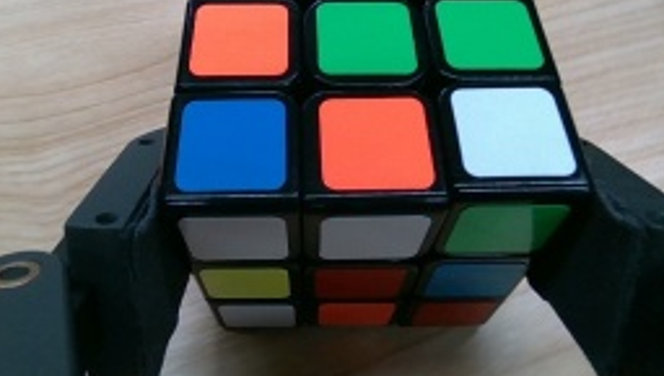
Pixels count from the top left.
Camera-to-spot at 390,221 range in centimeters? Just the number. 7.2
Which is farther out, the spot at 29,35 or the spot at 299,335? spot at 29,35
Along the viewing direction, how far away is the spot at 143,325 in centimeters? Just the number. 7.0
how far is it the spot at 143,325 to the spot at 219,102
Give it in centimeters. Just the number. 3.0
